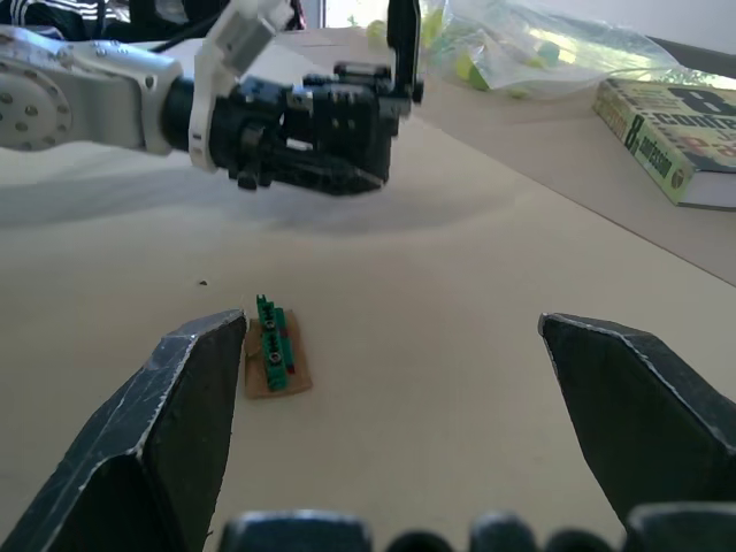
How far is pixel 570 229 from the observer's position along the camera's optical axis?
328 mm

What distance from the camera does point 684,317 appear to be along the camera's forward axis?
26.1 centimetres

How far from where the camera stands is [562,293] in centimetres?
27.1

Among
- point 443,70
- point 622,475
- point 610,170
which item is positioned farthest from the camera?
point 443,70

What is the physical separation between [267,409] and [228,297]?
0.078m

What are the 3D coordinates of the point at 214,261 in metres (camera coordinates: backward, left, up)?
(-0.272, 0.093, 0.008)

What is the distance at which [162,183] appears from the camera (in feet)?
1.114

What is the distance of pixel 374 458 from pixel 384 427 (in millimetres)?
15

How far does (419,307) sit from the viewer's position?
253 millimetres

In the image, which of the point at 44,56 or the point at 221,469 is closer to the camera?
the point at 221,469

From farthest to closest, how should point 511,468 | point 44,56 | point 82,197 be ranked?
point 82,197, point 44,56, point 511,468

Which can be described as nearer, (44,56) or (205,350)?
(205,350)

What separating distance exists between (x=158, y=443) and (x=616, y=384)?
73 mm

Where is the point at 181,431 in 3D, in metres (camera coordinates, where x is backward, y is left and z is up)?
(-0.066, 0.028, -0.023)

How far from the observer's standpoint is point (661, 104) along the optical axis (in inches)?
18.44

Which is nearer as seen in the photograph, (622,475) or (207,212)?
(622,475)

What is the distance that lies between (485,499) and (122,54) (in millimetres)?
307

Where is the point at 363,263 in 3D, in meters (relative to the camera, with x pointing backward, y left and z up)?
(-0.280, 0.003, 0.007)

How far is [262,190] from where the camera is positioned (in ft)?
1.115

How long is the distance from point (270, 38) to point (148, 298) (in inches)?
6.17

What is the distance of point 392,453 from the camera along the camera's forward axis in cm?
18.4

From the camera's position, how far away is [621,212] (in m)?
0.352

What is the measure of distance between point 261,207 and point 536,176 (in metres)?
0.236
